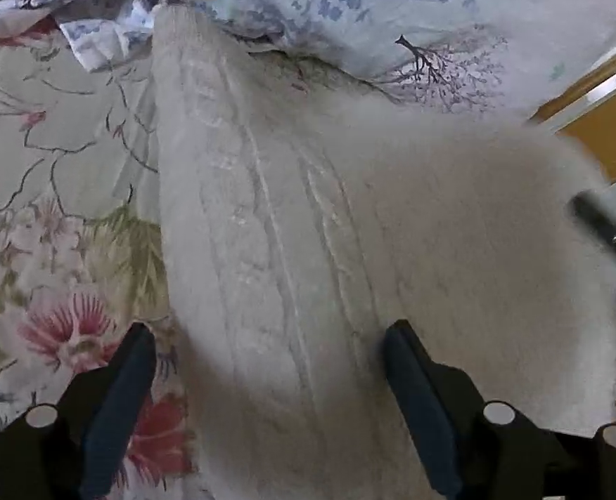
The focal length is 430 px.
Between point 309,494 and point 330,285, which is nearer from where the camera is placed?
point 309,494

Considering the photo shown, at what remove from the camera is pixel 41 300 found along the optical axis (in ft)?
0.365

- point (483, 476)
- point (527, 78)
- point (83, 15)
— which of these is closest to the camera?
point (483, 476)

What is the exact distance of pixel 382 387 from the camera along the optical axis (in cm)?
11.8

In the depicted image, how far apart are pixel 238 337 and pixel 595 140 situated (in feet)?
5.690

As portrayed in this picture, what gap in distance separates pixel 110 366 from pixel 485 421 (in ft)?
0.268

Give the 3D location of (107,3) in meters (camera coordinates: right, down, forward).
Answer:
(-0.090, -0.112, 0.158)

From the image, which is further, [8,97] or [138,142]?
[138,142]

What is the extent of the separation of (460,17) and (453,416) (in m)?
0.256

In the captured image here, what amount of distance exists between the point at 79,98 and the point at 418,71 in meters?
0.235

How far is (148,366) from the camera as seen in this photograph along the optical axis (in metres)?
0.103

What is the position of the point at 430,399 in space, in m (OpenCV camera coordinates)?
(0.028, 0.033, 0.089)

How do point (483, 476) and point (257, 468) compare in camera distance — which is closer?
point (483, 476)

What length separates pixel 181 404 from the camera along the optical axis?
132mm

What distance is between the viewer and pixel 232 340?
0.366 feet

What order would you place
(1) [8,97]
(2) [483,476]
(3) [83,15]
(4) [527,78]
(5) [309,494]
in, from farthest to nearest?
(4) [527,78]
(3) [83,15]
(1) [8,97]
(5) [309,494]
(2) [483,476]

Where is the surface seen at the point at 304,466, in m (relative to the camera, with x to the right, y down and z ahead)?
(0.000, 0.056, 0.101)

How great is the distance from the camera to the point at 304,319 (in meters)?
0.115

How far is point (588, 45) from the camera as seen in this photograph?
300 mm

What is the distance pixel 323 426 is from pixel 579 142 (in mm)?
1735

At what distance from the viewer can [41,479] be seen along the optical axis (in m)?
0.055

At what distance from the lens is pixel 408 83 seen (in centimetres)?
30.4

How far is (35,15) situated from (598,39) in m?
0.431
